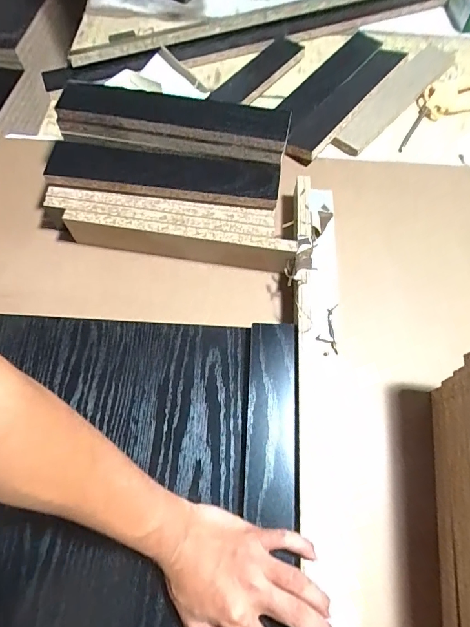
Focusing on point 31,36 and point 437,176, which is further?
point 31,36

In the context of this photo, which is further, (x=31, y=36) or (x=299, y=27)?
(x=31, y=36)

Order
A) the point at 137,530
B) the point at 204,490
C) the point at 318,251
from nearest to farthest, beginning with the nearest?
the point at 137,530 < the point at 204,490 < the point at 318,251

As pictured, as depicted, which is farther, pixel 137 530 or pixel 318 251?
pixel 318 251

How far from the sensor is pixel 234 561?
1.124 feet

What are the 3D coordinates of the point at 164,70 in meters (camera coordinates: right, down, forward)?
(-0.116, -0.403, 0.656)

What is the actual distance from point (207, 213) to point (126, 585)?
1.350ft

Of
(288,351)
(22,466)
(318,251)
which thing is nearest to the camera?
(22,466)

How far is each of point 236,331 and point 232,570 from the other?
0.797ft

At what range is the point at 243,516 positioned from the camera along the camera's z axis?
0.390m

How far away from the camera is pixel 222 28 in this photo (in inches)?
26.30

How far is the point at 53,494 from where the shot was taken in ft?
0.850

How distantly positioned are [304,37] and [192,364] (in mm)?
626

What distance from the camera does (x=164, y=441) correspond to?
430mm

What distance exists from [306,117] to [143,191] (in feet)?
0.985

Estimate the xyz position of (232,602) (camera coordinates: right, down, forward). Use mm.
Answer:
(-2, 236, 323)

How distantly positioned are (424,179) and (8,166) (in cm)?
75.0

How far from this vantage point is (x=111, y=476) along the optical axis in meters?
0.298

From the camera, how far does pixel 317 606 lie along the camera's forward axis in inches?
13.24

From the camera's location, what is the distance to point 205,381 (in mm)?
454

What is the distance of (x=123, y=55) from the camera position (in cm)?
64.4

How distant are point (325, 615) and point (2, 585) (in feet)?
1.024

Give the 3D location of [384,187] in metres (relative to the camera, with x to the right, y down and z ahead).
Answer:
(0.225, -0.190, 0.593)
